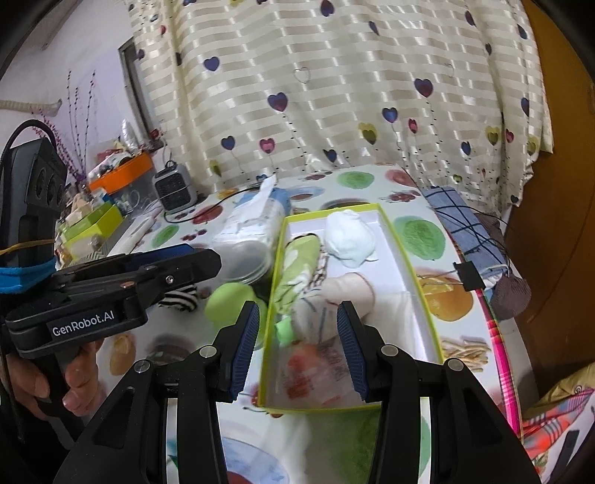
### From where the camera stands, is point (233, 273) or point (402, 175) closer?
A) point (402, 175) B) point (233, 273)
B

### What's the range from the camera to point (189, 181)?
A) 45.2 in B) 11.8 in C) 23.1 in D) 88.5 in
C

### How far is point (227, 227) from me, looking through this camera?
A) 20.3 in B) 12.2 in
B

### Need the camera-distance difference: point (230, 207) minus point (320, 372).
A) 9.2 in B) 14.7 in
B

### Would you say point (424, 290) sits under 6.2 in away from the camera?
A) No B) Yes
A

